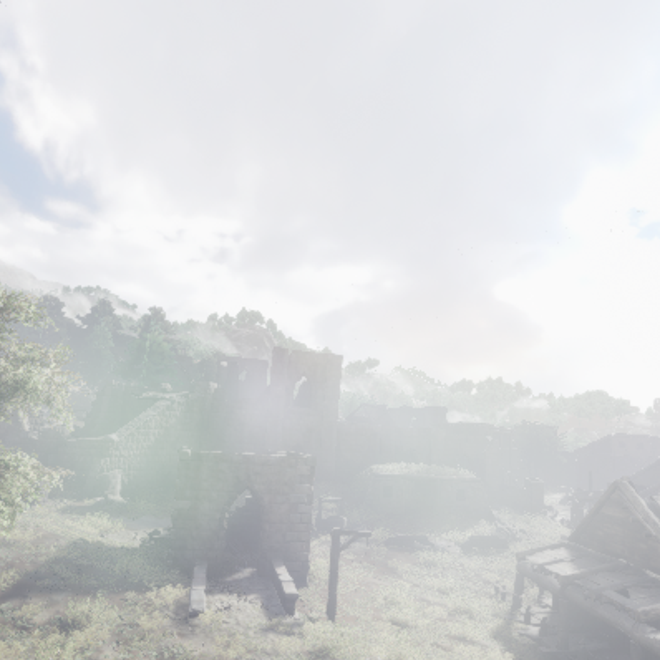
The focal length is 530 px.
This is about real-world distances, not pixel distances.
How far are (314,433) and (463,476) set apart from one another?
13114 mm

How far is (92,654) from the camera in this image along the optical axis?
45.7 feet

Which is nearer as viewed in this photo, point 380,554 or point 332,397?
point 380,554

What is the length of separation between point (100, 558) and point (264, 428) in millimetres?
24205

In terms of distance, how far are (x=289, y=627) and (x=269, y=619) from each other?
1266 millimetres

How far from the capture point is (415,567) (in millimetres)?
27522

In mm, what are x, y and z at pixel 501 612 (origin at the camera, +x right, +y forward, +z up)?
(7817, 22749, -13056)

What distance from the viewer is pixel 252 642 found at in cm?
1484

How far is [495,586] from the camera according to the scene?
997 inches

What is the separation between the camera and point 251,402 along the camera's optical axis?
44.2m

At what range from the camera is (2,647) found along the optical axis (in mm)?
13549

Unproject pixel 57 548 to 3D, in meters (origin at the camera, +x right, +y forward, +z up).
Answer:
(-10.64, 20.33, -8.72)

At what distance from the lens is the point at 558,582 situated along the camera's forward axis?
19407 millimetres

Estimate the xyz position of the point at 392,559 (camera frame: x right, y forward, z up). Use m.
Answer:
(3.49, 28.46, -13.11)

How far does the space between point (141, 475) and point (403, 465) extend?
1898cm

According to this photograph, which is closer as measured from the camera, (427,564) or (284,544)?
(284,544)

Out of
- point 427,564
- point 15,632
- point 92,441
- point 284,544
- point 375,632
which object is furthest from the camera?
point 92,441

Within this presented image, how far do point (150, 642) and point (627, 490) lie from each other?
1755 cm

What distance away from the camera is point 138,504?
3231cm

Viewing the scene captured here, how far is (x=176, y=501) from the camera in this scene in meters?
22.2

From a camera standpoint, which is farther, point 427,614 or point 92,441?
point 92,441

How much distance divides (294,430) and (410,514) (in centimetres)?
1268

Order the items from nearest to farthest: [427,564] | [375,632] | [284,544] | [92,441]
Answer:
1. [375,632]
2. [284,544]
3. [427,564]
4. [92,441]
